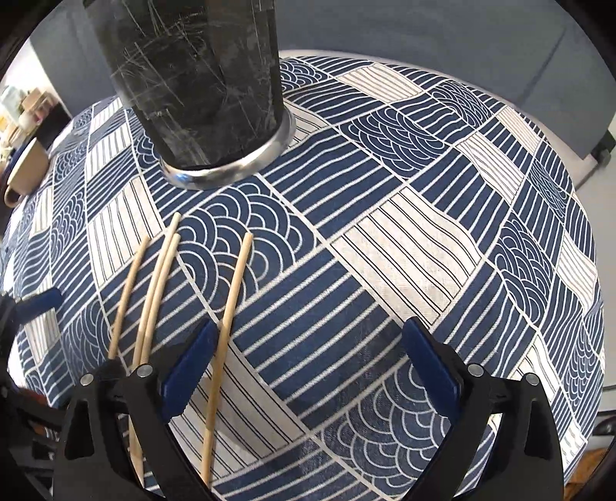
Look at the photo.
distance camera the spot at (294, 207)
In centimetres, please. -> Approximately 14 centimetres.
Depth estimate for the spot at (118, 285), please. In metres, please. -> Approximately 0.12 metres.
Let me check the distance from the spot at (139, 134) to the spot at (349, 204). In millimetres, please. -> Approximately 240 millimetres.
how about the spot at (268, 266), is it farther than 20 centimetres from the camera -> No.
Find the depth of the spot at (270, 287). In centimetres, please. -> Approximately 12 centimetres.
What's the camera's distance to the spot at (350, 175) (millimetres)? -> Approximately 151 millimetres.
